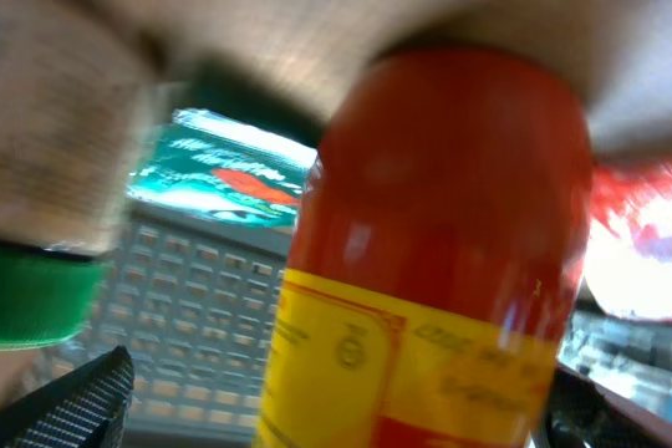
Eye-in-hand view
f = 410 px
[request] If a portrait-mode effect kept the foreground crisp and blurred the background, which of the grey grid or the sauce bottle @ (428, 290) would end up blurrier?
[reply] the grey grid
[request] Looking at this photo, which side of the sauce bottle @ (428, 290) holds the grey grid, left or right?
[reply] left
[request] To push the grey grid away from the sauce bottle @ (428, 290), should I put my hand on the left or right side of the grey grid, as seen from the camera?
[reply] right
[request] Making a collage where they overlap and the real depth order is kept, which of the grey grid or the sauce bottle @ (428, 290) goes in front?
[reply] the sauce bottle
